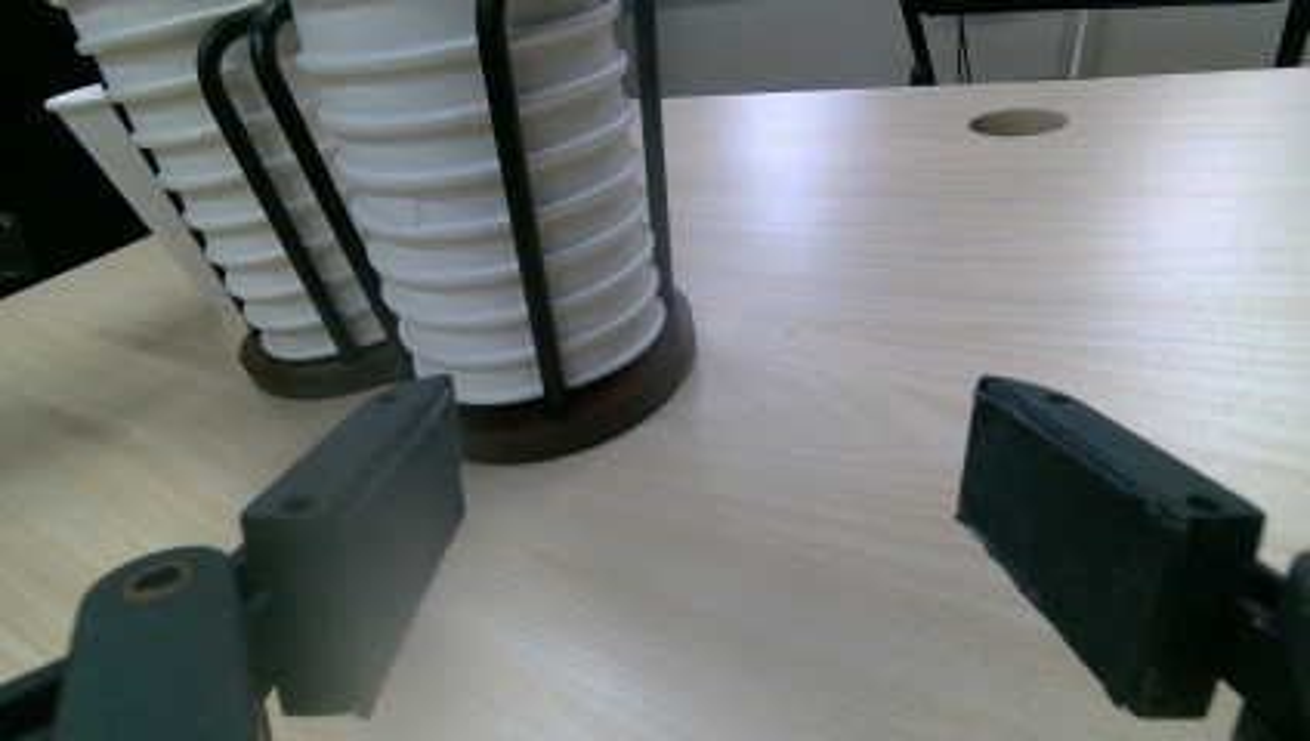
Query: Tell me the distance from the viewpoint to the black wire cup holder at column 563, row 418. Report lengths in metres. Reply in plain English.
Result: From where the picture was taken, the black wire cup holder at column 563, row 418 is about 0.202 m away.
